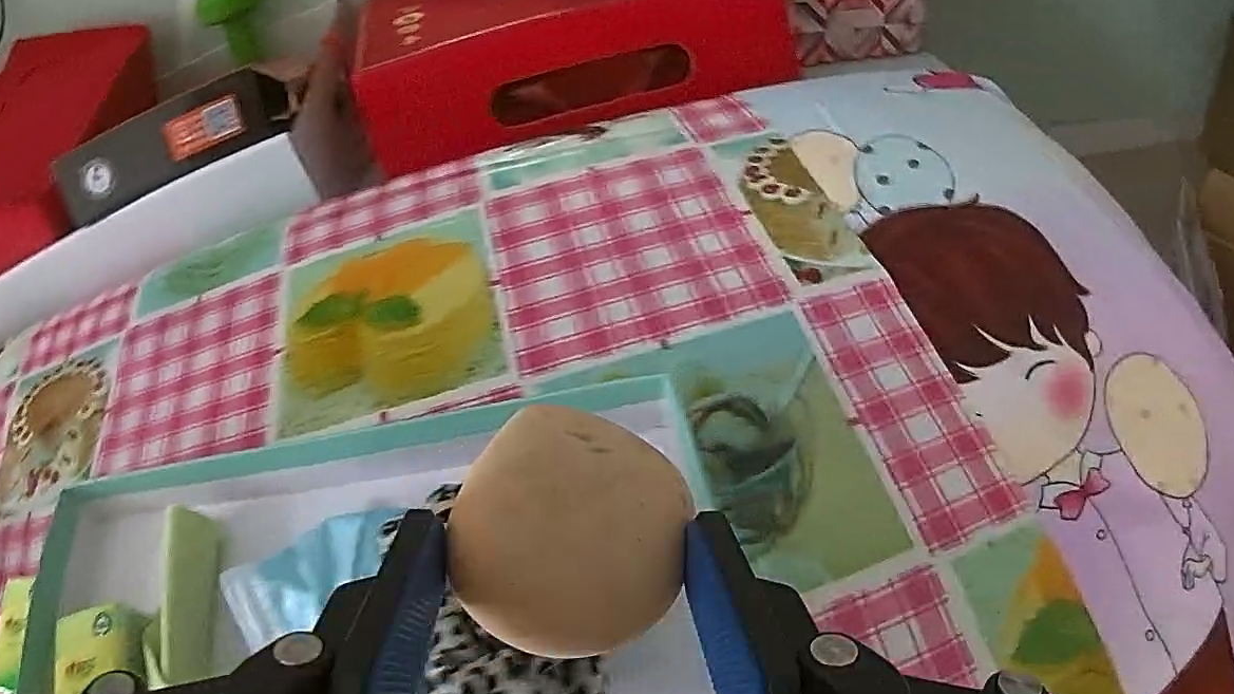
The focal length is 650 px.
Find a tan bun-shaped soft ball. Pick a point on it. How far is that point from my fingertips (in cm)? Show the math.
Where the fingertips would meet: at (562, 534), depth ≈ 12.9 cm
Tan bun-shaped soft ball: at (566, 542), depth ≈ 11.1 cm
Ahead = object depth - fingertip depth = 11.1 - 12.9 = -1.8 cm
Right of the fingertips ≈ 0.0 cm
Down from the fingertips ≈ -0.4 cm
Distance = sqrt(ahead^2 + right^2 + down^2) = sqrt((-1.8)^2 + 0.0^2 + (-0.4)^2) = 1.8 cm
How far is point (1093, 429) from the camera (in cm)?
18.6
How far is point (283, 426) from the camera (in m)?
0.275
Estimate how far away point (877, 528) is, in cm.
19.5
